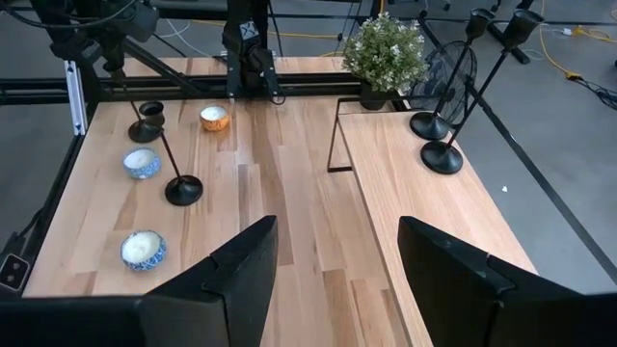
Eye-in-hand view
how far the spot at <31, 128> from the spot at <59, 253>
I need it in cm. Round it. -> 34 cm
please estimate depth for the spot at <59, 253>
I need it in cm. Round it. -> 50 cm
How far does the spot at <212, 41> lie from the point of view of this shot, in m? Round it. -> 2.50 m
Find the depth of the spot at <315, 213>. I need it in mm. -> 598 mm
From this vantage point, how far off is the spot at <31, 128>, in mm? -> 663 mm
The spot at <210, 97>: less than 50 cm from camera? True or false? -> false
